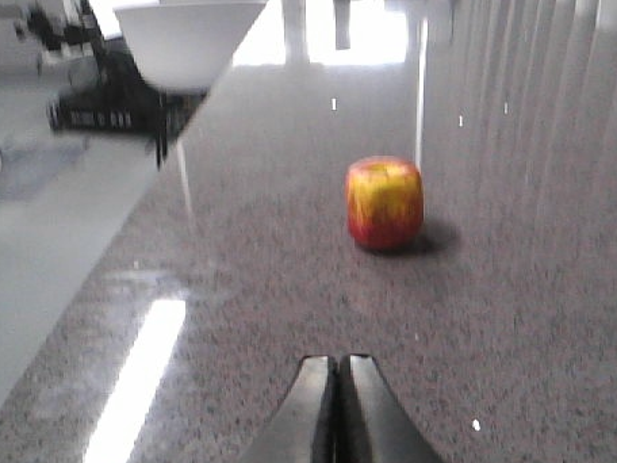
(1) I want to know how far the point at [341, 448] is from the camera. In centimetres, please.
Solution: 10 centimetres
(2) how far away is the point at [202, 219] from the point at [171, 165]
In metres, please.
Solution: 0.15 metres
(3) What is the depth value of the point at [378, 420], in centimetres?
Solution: 10 centimetres
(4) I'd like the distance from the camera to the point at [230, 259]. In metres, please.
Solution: 0.55 metres
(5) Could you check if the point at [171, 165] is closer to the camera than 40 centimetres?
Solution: No
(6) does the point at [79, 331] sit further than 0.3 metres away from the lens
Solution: Yes
